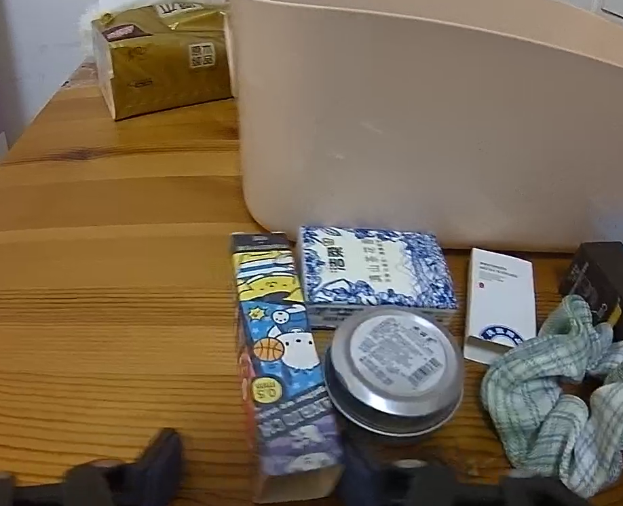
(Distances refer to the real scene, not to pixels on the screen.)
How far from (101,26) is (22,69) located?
314 mm

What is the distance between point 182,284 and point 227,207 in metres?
0.063

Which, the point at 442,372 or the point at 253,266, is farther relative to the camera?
the point at 253,266

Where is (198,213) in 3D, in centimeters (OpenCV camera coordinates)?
(-5.9, -2.1, 26.2)

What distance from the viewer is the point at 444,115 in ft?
0.623

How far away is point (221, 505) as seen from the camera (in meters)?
0.143

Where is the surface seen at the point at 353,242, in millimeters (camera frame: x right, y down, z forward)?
(18, -5, 215)

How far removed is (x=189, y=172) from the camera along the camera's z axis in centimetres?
29.6

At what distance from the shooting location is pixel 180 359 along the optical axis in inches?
7.39

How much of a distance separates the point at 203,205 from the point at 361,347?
135 mm

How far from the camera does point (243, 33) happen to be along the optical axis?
18.0 cm

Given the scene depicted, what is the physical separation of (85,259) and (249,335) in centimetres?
10.9

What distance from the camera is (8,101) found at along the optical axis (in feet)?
1.878

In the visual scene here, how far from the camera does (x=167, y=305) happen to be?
20.9 cm

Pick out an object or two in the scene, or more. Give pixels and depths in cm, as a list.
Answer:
- long cartoon carton (283, 367): 15.9 cm
- round tin (395, 369): 16.8 cm

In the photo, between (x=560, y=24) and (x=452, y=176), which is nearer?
(x=452, y=176)

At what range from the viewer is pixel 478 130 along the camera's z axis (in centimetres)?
19.5

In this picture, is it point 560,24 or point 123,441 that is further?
point 560,24
